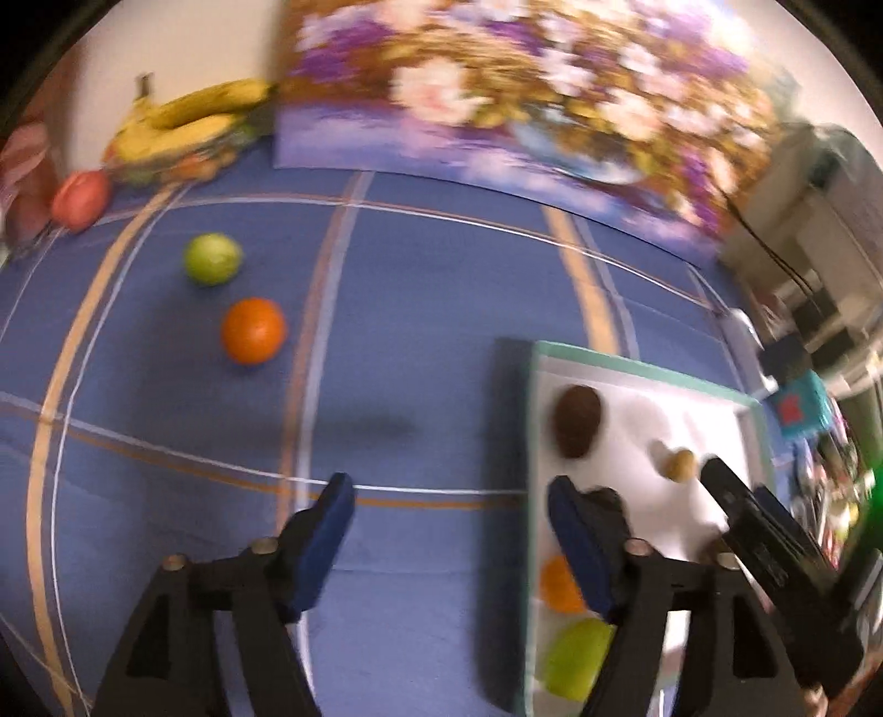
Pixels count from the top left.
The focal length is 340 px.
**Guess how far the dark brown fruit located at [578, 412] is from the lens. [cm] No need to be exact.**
18 cm

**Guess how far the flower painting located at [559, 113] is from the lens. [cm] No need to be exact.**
24 cm

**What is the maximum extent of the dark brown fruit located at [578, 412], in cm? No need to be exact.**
4 cm

